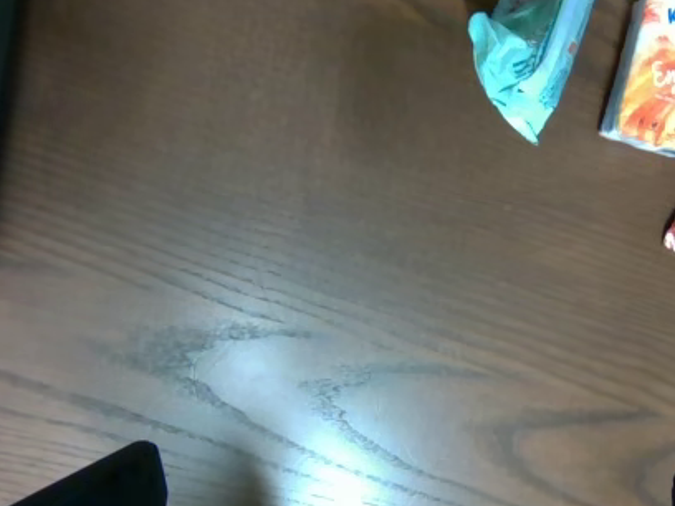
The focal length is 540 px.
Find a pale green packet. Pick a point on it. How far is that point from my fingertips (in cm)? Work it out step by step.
Where the fingertips would meet: at (413, 470), depth ≈ 9.5 cm
Pale green packet: at (525, 38), depth ≈ 26.5 cm
Ahead = object depth - fingertip depth = 26.5 - 9.5 = 17.0 cm
Right of the fingertips ≈ 5.3 cm
Down from the fingertips ≈ -15.3 cm
Straight-line distance = √(ahead² + right² + down²) = √(17.0² + 5.3² + (-15.3)²) = 23.5 cm
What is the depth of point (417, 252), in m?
0.31
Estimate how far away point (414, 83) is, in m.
0.29
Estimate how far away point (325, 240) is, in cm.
30.1
